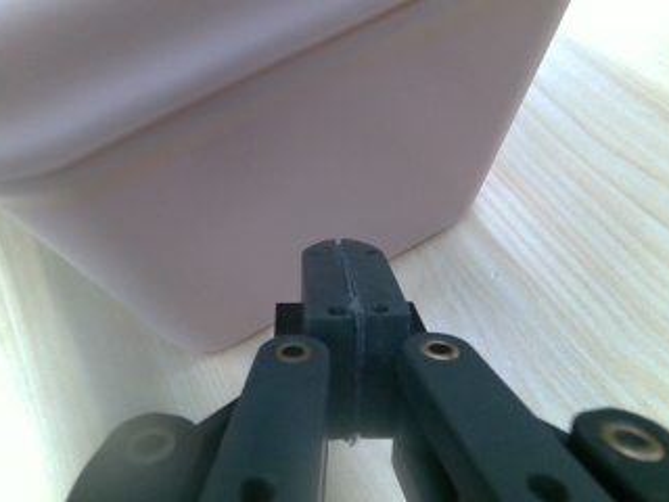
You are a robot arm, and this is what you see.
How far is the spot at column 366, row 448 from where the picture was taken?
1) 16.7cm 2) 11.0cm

1) 16.7cm

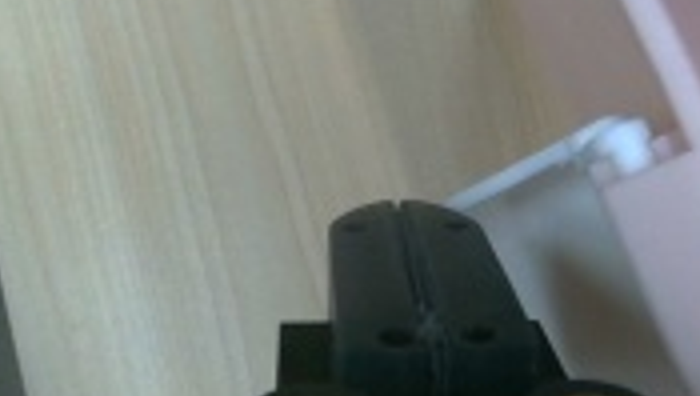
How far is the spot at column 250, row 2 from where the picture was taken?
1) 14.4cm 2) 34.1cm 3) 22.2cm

3) 22.2cm

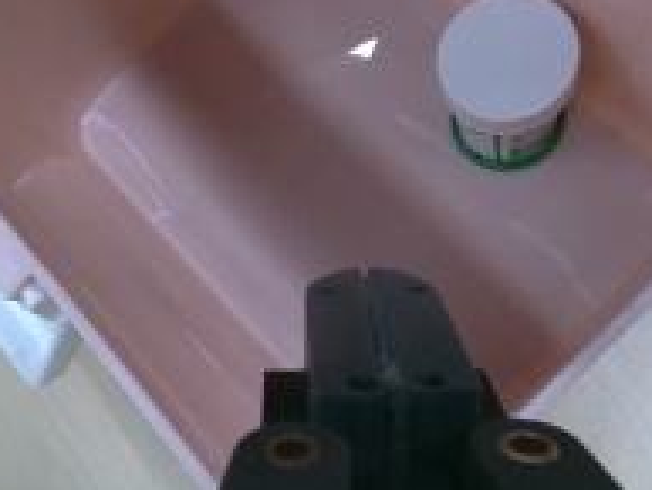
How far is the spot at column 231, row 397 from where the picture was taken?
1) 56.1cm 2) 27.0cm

2) 27.0cm

